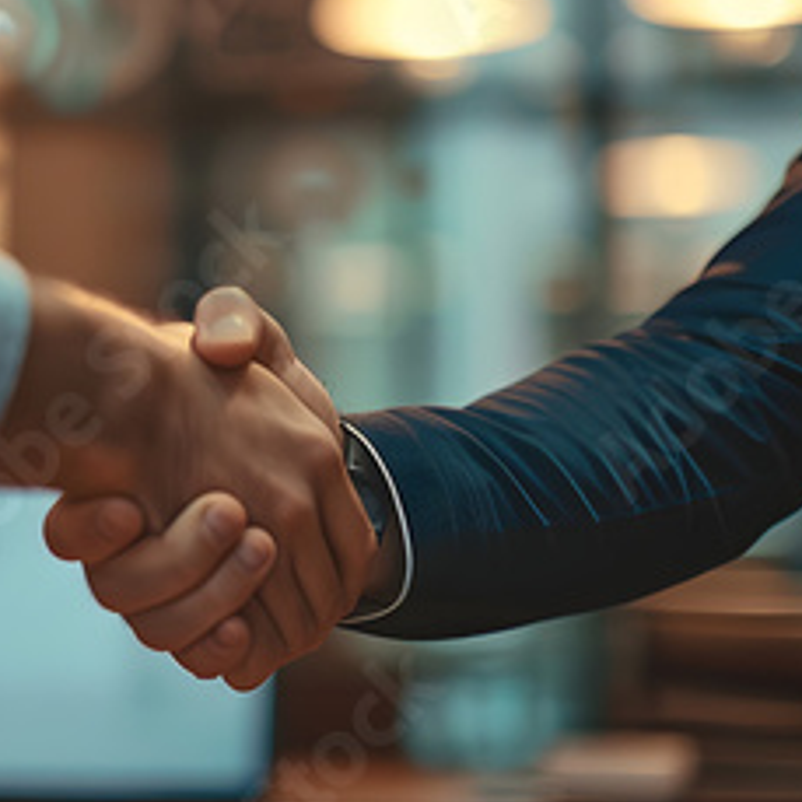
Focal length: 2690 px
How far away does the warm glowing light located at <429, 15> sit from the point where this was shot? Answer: Somewhere near 3.92 m.
